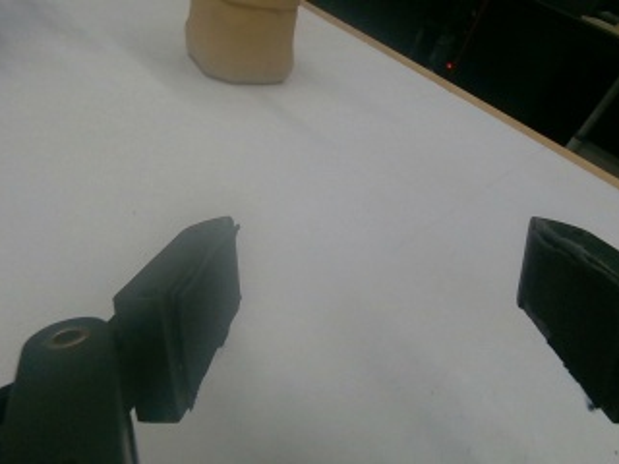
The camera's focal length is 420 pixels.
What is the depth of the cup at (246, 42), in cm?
31.0
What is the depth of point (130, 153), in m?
0.220
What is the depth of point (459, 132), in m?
0.385
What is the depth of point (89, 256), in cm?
16.5
